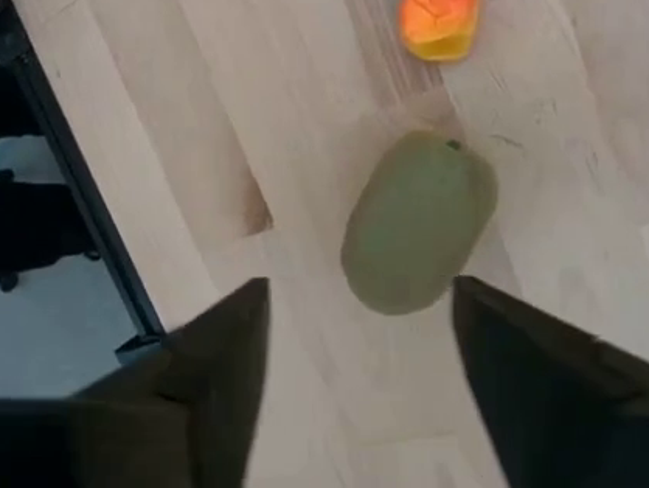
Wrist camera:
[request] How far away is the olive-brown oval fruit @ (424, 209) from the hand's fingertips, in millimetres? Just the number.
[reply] 63
